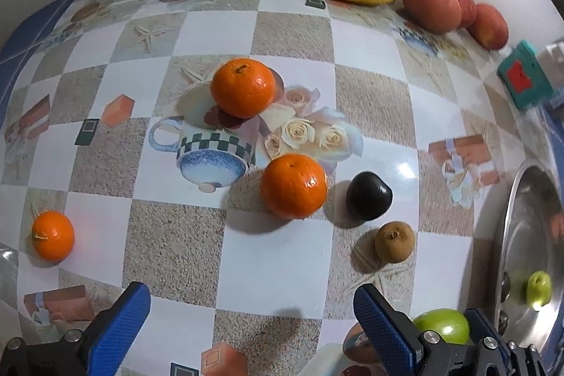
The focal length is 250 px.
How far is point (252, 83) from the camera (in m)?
0.128
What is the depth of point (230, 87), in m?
0.129
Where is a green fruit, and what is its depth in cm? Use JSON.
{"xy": [444, 321], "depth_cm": 10.6}
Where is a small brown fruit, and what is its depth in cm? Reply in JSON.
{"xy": [395, 237], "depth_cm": 12.1}
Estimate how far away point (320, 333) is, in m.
0.135
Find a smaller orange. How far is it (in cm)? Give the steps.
Location: (293, 187)
Opposite edges: (260, 186), (327, 186)
Apparent span = 327 - 260 = 67 px
Real span ~ 3.5 cm
Depth = focal length * real span / apparent span = 250 * 3.5 / 67 = 13.1 cm
